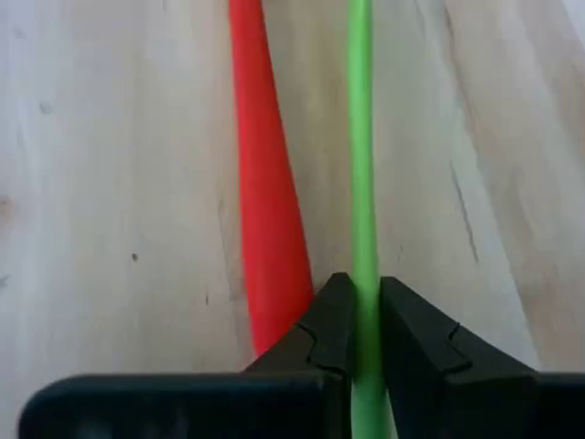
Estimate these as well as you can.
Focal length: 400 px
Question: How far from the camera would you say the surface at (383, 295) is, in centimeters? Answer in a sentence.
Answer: Along the camera's viewing axis, the surface at (383, 295) is 9.1 cm out.

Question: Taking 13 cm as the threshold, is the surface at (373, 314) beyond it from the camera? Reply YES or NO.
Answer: NO

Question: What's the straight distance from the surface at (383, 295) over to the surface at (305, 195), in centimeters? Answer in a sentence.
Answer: A straight line from the surface at (383, 295) to the surface at (305, 195) would be 4.1 cm long.

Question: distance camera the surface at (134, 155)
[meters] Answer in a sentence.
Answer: The surface at (134, 155) is at a depth of 0.115 m.

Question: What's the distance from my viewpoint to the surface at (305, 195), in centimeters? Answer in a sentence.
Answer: From where the picture was taken, the surface at (305, 195) is about 11.9 cm away.

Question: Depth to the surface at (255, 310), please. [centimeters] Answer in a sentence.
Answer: The surface at (255, 310) sits 10.1 cm from the camera.

